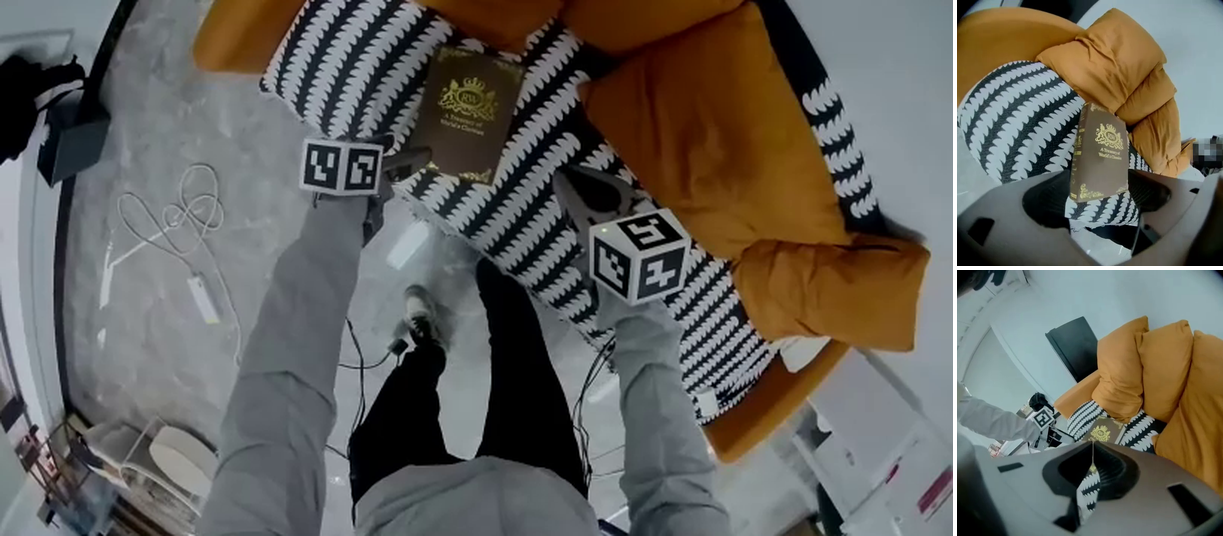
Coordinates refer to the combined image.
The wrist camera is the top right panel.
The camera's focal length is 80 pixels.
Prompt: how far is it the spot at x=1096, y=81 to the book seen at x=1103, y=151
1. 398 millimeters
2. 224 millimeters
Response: 2.

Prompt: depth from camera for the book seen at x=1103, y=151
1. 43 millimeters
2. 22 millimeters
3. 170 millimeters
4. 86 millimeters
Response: 3.

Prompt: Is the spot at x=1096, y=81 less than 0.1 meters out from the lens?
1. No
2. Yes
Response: 1.

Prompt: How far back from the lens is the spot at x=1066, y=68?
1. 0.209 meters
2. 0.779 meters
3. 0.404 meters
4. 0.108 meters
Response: 1.

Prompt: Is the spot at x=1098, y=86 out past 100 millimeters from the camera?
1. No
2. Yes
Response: 2.

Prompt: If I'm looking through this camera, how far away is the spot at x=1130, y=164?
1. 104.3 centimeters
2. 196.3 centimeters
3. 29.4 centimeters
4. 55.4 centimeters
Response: 3.

